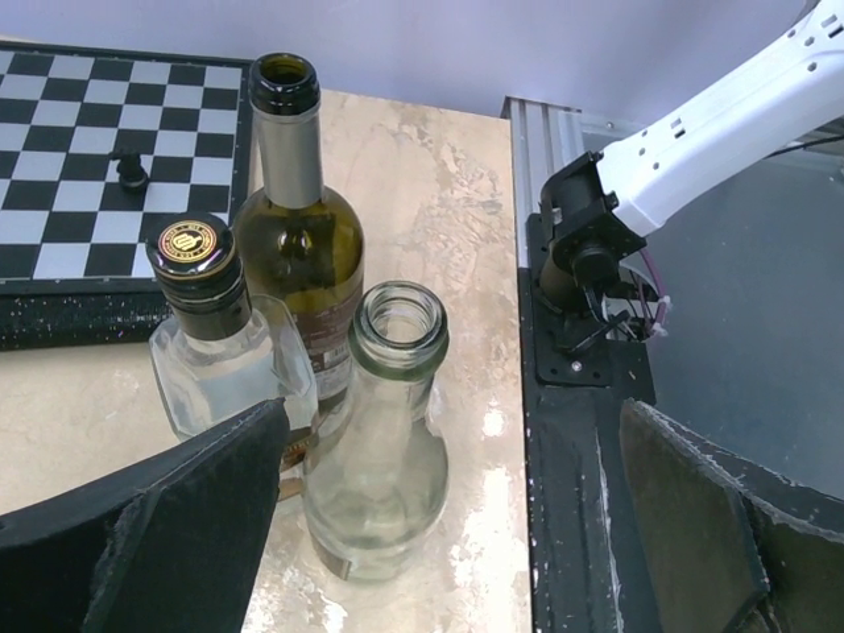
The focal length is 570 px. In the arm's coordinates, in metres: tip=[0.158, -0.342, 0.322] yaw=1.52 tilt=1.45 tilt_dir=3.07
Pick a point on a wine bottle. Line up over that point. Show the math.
Wine bottle: at (298, 230)
Spot straight below the gripper: (397, 599)
Offset right in the image ~ -0.072 m
Offset up in the image ~ 0.141 m
Image right, in the arm's axes = (cos(yaw), sin(yaw)) = (cos(1.52), sin(1.52)) = (0.051, 0.999)
Image up, in the arm's axes = (-sin(yaw), cos(yaw)) = (-0.999, 0.051)
Move = offset right * image right + offset up * image up = -0.072 * (0.051, 0.999) + 0.141 * (-0.999, 0.051) = (-0.145, -0.065) m
New position = tip + move = (0.158, -0.342) + (-0.145, -0.065) = (0.013, -0.407) m
Length of the move = sqrt((-0.145)**2 + (-0.065)**2) = 0.159 m
Already lined up (within 0.02 m)? 0.159 >= 0.02, so no
